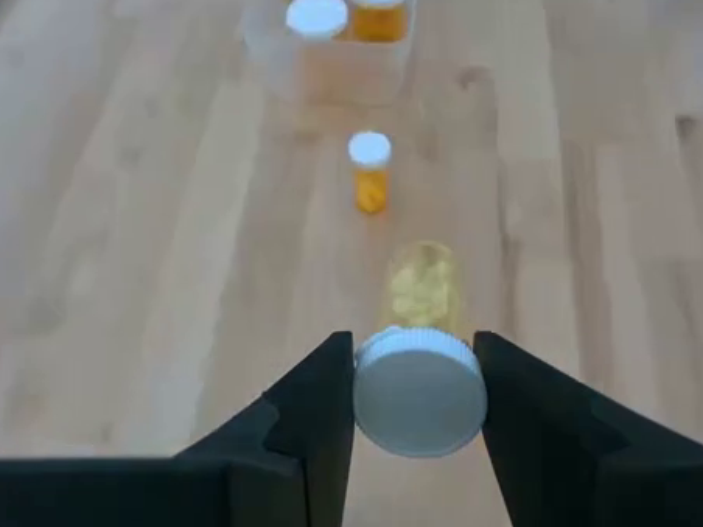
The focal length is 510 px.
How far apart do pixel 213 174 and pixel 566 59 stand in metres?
0.31

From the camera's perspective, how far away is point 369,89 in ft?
1.28

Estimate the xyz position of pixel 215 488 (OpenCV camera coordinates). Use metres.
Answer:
(-0.010, 0.016, 0.036)

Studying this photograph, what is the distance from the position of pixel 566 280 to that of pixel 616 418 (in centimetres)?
28.4

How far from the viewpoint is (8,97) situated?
0.44 meters

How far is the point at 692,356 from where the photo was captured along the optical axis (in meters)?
0.30

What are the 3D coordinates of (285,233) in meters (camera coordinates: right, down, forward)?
(-0.047, -0.021, 0.359)

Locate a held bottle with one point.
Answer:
(420, 288)

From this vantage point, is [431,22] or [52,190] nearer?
[52,190]

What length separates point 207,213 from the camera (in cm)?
37.2

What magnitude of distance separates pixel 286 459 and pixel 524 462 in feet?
0.14

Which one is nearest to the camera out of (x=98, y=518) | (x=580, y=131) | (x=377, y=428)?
(x=98, y=518)

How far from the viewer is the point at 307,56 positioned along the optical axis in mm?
368

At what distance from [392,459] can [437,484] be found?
0.03 m

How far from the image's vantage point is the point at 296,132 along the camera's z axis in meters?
0.40

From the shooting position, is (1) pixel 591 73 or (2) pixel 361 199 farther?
(1) pixel 591 73

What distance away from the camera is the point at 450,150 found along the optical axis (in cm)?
38.4

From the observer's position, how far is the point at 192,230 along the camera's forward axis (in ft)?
1.20
